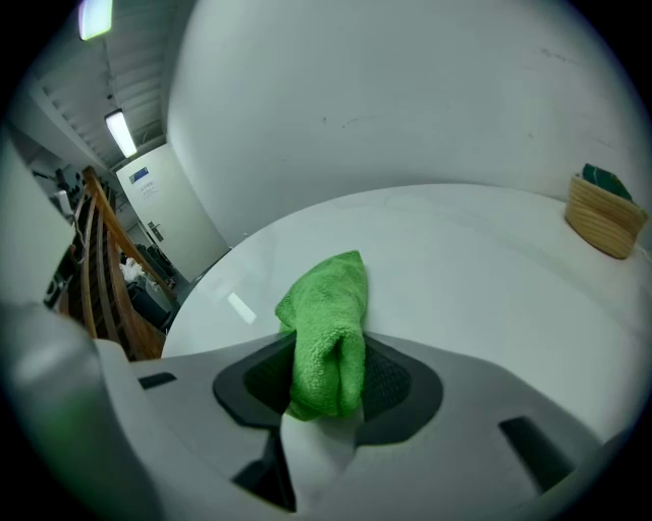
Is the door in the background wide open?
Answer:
No, it's closed.
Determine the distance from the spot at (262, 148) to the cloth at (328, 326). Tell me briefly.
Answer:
Somewhere around 0.788 m.
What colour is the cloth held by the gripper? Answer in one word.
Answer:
Green
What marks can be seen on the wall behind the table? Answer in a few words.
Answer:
Small dark scuff marks
